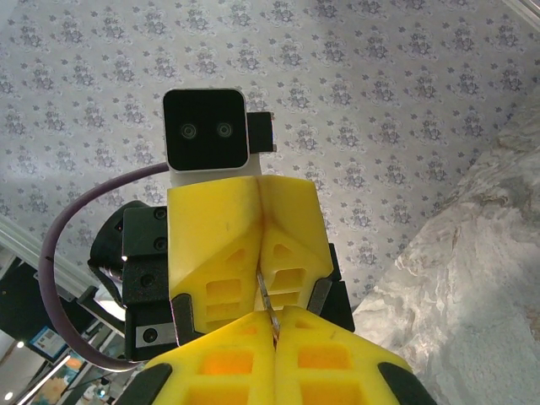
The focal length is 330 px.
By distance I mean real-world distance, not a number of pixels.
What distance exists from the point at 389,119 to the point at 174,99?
59.7cm

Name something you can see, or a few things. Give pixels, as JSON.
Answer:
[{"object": "purple cable", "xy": [52, 270]}]

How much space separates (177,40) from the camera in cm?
66.2

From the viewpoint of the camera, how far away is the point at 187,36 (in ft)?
2.167

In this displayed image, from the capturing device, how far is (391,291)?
1.997 feet

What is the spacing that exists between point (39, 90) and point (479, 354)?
885 millimetres

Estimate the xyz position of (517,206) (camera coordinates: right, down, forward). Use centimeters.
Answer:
(35.2, 0.6, 46.7)

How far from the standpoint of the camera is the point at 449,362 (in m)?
0.398

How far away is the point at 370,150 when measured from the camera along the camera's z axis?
0.671 meters

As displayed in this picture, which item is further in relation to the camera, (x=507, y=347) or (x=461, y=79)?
(x=461, y=79)

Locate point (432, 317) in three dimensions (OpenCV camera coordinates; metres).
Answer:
(0.232, 0.167, 0.472)

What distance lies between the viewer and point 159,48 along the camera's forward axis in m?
0.665

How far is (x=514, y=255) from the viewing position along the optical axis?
1.366ft

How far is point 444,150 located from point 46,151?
829mm

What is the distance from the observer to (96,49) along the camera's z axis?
669mm

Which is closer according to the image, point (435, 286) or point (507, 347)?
point (507, 347)

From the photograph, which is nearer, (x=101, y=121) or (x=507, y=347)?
(x=507, y=347)

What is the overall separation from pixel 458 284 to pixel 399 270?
0.167m
